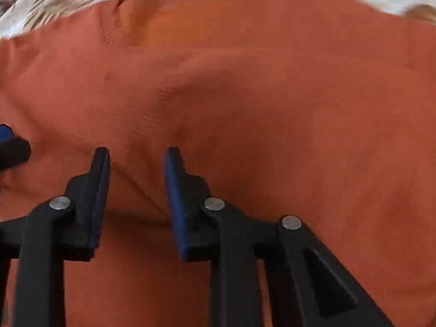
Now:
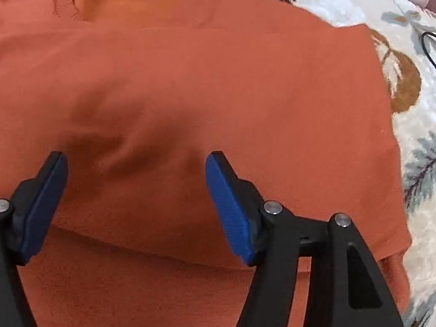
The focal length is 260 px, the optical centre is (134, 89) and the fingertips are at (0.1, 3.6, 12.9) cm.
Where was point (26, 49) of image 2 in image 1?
[78, 82]
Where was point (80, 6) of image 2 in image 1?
[126, 30]
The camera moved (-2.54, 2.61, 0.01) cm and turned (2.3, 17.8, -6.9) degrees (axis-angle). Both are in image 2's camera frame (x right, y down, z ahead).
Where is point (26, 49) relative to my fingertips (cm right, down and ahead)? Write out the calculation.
In image 1: (78, 82)
Lens distortion: too large to triangulate
Estimated depth ≈ 20.3 cm
Right of the camera ≈ -9.1 cm
Down from the camera ≈ -3.3 cm
Offset = (right, down, depth) - fingertips = (-9.1, -3.3, 20.3) - (0.1, 3.6, 12.9) = (-9.2, -6.9, 7.4) cm
Between the fingers? no
